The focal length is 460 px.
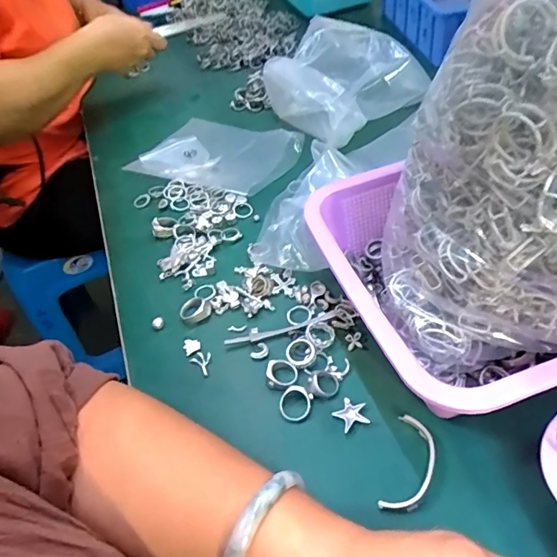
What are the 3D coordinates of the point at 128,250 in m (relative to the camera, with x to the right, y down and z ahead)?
(-0.159, -0.030, 0.489)

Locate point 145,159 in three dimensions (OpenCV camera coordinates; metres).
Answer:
(-0.170, -0.152, 0.588)

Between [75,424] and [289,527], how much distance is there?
0.14 m

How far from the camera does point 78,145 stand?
0.79 m

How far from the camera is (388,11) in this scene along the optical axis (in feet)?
2.78

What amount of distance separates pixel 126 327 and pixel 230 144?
307 mm

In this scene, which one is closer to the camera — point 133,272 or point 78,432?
point 78,432

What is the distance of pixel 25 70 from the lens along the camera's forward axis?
0.54 metres

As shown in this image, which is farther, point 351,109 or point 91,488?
point 351,109

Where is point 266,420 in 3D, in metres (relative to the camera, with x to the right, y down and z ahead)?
(-0.009, 0.104, 0.338)

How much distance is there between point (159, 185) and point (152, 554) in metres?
0.40

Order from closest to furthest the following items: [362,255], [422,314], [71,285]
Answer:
[422,314] → [362,255] → [71,285]

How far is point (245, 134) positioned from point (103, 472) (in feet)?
1.53

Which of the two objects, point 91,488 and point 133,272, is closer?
point 91,488

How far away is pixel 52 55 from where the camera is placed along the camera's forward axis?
1.832 feet

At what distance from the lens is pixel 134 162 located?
58.2 centimetres

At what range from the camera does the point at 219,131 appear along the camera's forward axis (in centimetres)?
63.6

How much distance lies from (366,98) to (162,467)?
1.526 ft

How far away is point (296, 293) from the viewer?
41.5 cm

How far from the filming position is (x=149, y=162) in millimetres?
581

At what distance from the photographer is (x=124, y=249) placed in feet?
1.61

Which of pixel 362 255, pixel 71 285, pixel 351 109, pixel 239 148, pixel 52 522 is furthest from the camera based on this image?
pixel 71 285

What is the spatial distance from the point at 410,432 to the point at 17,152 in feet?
2.23
